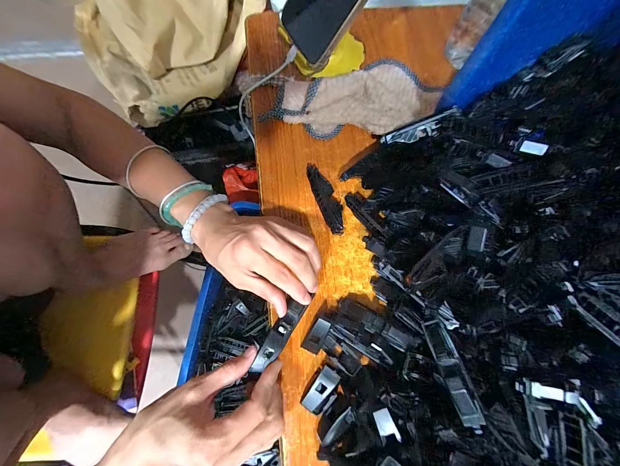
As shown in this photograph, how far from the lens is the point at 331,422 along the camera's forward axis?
0.23m

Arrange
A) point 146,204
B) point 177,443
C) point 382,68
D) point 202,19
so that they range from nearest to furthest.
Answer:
1. point 177,443
2. point 382,68
3. point 202,19
4. point 146,204

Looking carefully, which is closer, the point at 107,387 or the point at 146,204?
the point at 107,387

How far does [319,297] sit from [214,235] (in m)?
0.12

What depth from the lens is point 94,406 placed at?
1.242ft

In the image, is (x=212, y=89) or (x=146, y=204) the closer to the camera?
(x=212, y=89)

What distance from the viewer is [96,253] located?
1.390 feet

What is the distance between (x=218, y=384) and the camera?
21.2 cm

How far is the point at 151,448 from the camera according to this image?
7.28 inches

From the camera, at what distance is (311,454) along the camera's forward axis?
9.18 inches

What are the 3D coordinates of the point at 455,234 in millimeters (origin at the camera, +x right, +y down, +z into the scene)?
(127, 1, 232)

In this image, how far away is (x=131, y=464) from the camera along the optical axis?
191 millimetres

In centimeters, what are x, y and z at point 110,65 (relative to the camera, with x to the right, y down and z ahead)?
(-48.1, -40.3, 63.8)

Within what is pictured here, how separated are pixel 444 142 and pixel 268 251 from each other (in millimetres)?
210

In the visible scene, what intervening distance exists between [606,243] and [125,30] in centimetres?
86.5

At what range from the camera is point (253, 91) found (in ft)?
1.10

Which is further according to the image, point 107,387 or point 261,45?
point 107,387

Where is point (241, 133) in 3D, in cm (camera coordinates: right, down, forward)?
(-16.3, -23.7, 63.3)

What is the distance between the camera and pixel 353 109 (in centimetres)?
29.7

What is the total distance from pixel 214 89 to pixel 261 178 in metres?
0.48

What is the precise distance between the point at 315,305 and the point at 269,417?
0.332 feet

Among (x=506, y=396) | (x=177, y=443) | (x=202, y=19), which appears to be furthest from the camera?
(x=202, y=19)

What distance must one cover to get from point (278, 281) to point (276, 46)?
313mm
